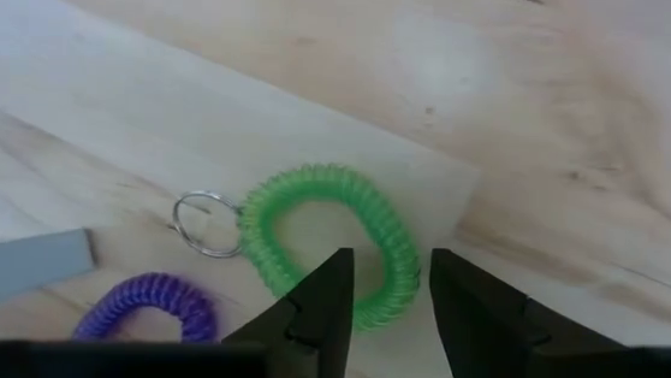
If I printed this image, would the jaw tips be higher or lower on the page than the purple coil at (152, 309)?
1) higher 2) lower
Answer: 1
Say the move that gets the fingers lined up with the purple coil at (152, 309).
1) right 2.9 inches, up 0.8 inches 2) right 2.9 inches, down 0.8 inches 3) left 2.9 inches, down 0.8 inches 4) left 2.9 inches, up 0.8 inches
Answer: 3
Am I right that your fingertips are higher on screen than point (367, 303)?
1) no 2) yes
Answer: 2
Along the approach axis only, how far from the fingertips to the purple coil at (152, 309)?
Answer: 0.2 inches.
